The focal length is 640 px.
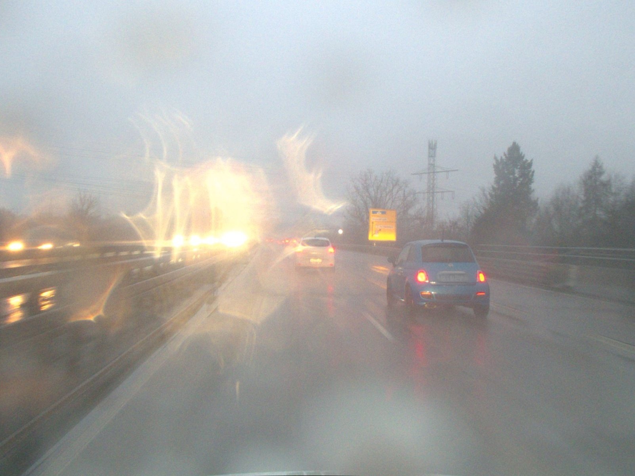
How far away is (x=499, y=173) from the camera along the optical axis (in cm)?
1179

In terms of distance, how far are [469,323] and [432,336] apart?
0.71 meters

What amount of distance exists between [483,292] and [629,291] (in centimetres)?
716

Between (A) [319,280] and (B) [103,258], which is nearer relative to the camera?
(B) [103,258]

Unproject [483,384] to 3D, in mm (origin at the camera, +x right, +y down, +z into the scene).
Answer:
(2975, 2492, 11523)

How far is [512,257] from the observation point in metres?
11.8

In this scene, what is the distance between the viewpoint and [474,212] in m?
11.8

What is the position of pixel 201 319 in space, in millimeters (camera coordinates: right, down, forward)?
(-2120, 1428, 11710)

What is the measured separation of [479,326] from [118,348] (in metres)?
6.59

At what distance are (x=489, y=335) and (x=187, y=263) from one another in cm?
1030

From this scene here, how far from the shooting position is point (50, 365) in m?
6.94

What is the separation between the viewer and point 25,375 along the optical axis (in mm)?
6322

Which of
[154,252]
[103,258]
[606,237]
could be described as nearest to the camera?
[103,258]

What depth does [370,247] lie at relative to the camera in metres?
71.2

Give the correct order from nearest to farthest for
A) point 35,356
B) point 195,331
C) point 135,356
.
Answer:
point 35,356 < point 135,356 < point 195,331

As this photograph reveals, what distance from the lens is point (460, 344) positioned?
11552 millimetres

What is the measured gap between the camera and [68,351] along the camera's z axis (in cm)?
762

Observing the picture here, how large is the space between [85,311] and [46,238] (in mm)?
24316

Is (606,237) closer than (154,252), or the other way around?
(154,252)

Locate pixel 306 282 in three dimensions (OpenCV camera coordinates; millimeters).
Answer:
(-444, 1723, 26017)

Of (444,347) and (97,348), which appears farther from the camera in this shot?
(444,347)

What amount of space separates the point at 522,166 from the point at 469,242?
5.34ft

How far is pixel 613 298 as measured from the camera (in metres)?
17.0
